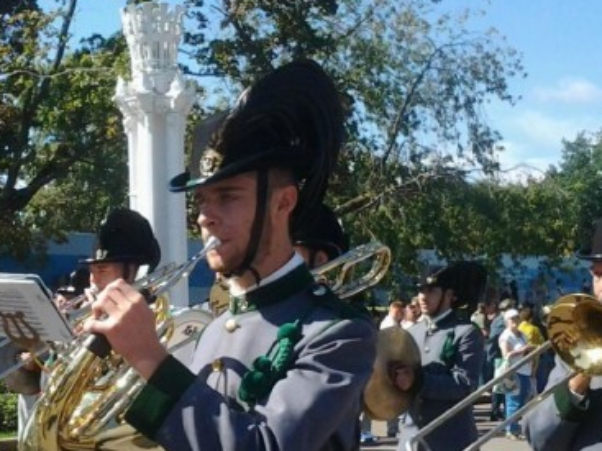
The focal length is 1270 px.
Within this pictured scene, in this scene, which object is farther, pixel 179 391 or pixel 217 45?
pixel 217 45

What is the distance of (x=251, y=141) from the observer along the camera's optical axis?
2811 mm

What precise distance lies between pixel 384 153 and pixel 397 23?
276 cm

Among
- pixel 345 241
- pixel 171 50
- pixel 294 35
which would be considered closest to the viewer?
pixel 345 241

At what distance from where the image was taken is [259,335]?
283 centimetres

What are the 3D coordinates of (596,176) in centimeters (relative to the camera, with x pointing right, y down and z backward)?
(1300, -214, -5805)

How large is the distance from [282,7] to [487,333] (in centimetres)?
647

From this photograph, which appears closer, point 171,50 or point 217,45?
point 171,50

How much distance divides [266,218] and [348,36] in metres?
23.7

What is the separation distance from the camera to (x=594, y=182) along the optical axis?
53332 millimetres

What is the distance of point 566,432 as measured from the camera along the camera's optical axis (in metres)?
4.21

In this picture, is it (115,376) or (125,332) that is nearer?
(125,332)

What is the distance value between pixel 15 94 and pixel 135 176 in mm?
6287

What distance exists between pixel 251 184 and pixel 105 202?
26145 millimetres

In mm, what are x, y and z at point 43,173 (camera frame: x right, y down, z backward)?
(-4671, -962, -22889)

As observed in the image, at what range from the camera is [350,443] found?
9.35 ft

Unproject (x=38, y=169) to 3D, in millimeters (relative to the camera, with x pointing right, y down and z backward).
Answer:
(-4812, -1033, -23131)

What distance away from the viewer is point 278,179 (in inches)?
111

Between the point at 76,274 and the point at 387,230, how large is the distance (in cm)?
1699

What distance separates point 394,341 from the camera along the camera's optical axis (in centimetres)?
589

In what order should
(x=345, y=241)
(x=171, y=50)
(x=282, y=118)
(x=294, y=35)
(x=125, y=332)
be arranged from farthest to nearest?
(x=294, y=35)
(x=171, y=50)
(x=345, y=241)
(x=282, y=118)
(x=125, y=332)

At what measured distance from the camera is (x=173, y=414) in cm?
241

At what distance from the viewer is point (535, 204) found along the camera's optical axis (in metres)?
28.7
